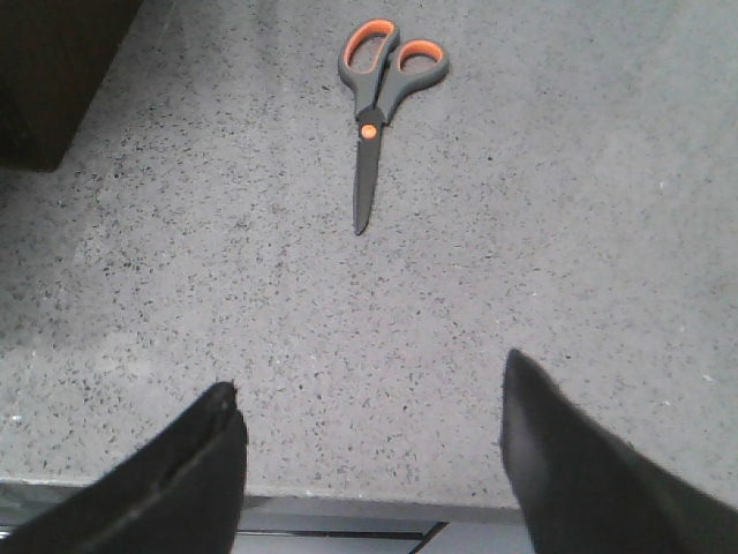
how far to strafe and how far to raise or lower to aim at the scissors
Measure in inches.
0.2 inches right and 1.8 inches up
What's the distance to the scissors from the camera position? Measure in inches.
15.7 inches
